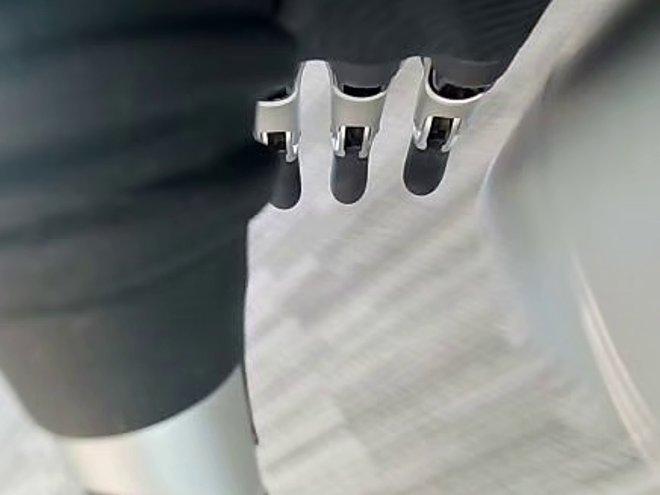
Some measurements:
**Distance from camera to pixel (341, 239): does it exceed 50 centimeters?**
Yes.

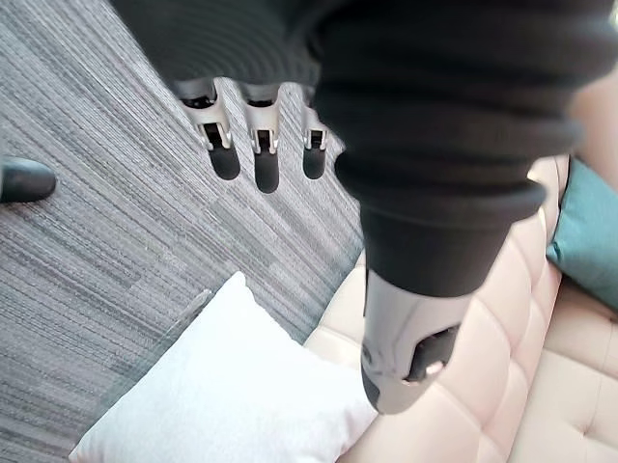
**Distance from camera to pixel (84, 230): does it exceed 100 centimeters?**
No.

